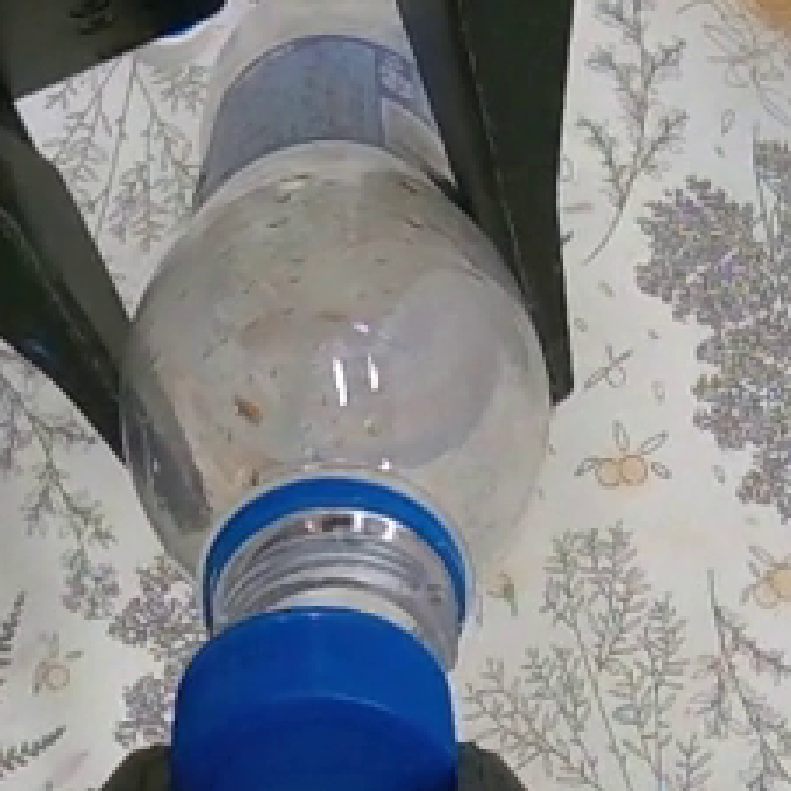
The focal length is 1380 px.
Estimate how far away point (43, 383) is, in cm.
43.4
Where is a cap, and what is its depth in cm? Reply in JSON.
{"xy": [313, 743], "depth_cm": 13.4}
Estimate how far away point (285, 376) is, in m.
0.172
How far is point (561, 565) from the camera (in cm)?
43.7
